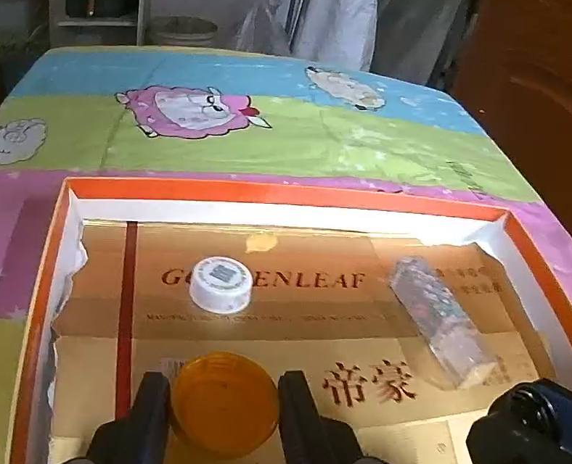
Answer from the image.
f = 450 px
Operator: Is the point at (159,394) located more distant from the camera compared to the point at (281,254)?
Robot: No.
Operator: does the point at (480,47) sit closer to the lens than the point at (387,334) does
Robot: No.
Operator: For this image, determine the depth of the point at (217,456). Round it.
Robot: 11 centimetres.
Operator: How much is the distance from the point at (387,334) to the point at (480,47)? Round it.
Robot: 98 centimetres.
